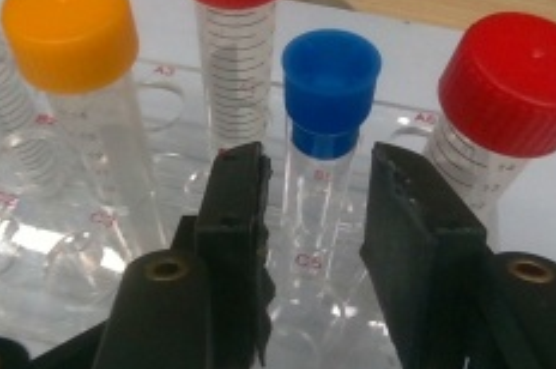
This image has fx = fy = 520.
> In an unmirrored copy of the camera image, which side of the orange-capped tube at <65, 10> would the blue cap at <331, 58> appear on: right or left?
Right
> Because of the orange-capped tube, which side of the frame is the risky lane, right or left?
Left
